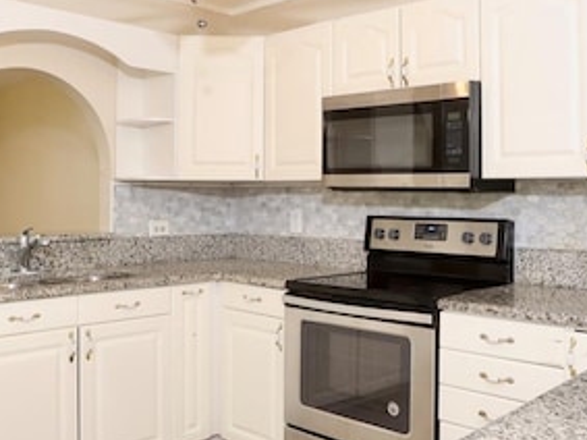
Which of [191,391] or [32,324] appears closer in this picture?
[32,324]

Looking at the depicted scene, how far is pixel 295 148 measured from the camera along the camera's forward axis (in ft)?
10.4

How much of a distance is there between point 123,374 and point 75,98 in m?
1.47

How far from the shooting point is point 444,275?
2892 millimetres

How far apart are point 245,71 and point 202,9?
0.81 meters

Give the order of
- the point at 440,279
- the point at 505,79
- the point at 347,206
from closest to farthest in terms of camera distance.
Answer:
1. the point at 505,79
2. the point at 440,279
3. the point at 347,206

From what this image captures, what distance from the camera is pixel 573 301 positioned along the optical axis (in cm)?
223

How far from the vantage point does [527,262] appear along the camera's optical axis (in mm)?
2692

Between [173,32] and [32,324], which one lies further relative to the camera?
[173,32]

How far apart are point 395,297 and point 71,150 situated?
12.7 feet

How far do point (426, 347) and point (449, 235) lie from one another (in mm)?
701

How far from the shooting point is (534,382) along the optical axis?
2.08 m

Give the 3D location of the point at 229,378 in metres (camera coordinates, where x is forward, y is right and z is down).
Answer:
(3.16, -0.30, 0.73)

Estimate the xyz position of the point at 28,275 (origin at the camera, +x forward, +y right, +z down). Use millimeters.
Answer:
(2988, -1159, 237)

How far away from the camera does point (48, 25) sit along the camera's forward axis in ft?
9.86

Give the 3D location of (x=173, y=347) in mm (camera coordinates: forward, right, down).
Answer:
(3048, -535, 567)

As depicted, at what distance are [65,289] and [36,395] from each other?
1.34ft

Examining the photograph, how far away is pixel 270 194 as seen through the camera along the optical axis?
3.82 metres

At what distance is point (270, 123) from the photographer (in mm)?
3284

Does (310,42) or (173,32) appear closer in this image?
(310,42)

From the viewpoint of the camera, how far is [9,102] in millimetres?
6456

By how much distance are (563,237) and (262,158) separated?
4.76 ft

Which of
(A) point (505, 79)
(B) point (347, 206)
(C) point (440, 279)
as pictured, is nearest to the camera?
(A) point (505, 79)
